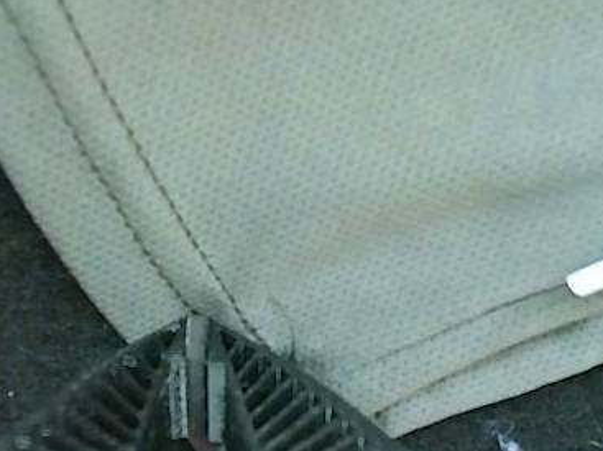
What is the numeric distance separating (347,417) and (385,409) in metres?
0.042

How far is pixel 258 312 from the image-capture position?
5.67 inches

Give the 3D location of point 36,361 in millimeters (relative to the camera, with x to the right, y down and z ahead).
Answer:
(-50, 26, 139)

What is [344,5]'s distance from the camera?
139 mm

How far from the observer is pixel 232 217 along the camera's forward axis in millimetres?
140

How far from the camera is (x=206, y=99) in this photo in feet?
0.450

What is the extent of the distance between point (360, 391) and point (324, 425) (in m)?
0.038

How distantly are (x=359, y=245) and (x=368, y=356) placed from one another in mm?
23

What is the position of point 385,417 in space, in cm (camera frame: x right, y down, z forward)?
(1.7, 3.9, 15.3)

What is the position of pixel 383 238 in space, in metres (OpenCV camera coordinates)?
(0.016, 0.003, 0.147)

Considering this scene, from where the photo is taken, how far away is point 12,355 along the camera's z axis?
138 millimetres

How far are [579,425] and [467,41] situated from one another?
3.13 inches

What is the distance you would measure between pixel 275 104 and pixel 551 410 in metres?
0.082

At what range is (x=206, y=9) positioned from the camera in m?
0.135

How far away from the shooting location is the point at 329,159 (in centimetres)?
14.0

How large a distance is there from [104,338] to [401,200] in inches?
2.50

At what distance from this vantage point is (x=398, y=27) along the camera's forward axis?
14.1 centimetres

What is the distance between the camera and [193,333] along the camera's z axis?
0.139 metres
